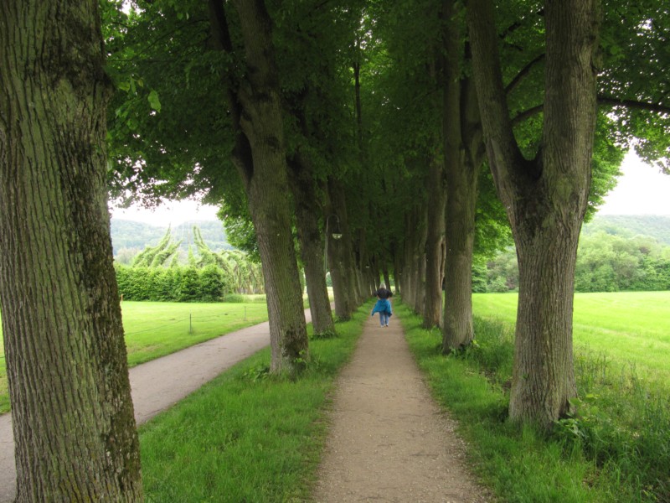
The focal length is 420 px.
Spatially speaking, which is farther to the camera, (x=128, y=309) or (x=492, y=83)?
(x=128, y=309)

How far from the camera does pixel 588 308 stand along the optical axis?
33.1m

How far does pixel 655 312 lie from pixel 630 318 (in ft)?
17.2

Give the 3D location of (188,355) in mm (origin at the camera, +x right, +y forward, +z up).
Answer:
(-4598, 13266, -3236)

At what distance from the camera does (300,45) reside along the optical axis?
9594 millimetres

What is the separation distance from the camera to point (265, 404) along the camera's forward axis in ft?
20.3

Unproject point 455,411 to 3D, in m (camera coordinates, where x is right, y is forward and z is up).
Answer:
(1.71, 6.03, -2.27)

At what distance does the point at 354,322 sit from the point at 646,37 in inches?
550

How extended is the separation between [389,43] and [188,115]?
588 cm

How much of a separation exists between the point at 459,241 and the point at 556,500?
695cm

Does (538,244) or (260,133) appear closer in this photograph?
(538,244)

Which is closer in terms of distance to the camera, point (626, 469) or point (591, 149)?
point (626, 469)

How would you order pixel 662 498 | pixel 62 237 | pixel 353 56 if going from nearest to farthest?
pixel 62 237 → pixel 662 498 → pixel 353 56

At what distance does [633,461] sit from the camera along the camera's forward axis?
4043mm

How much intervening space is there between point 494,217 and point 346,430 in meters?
16.1

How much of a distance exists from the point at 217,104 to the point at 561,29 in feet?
22.1

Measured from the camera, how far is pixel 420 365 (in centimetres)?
949

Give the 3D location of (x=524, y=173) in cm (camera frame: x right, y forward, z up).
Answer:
(224, 500, 92)

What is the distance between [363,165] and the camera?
17.3 meters

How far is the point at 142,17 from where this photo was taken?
27.8ft

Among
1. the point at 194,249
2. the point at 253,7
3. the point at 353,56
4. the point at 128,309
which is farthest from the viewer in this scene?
the point at 194,249

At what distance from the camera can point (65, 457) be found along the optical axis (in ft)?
7.94

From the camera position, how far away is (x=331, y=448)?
16.4 ft
